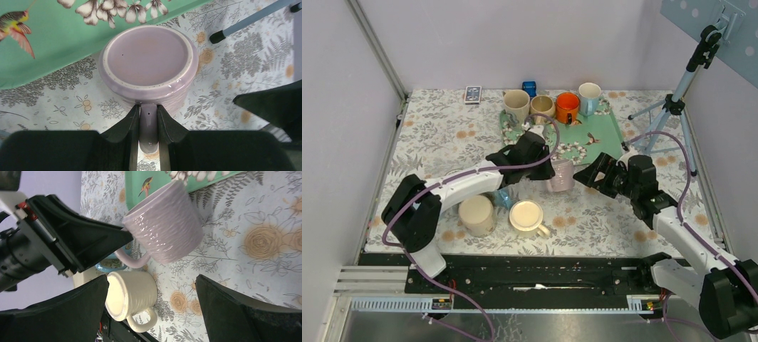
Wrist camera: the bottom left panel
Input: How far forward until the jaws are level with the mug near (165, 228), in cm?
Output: 6.6cm.
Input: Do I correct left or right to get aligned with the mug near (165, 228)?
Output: Right.
